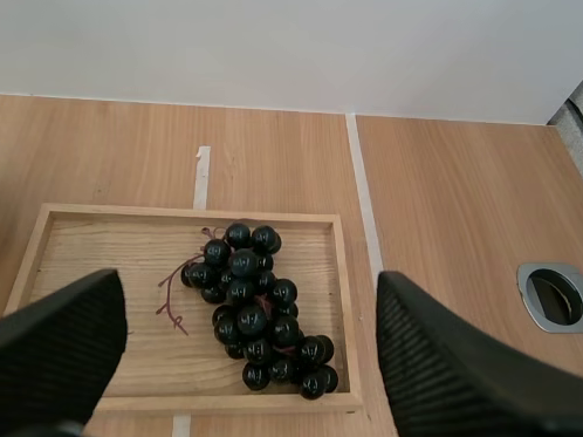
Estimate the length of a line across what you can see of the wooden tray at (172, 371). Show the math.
Real size ≈ 15.9 cm
Edges: (181, 412), (188, 209)
Size in the image = sqrt((188 - 181)^2 + (412 - 209)^2) = 203 px
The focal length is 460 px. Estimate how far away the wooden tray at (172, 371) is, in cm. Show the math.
Depth = focal length * real size / size in the image = 460 * 15.9 / 203 = 36.0 cm
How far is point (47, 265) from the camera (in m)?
0.369
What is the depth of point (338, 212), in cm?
45.1
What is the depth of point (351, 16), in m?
0.432
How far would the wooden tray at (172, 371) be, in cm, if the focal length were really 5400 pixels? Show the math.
Depth = focal length * real size / size in the image = 5400 * 15.9 / 203 = 423.0 cm
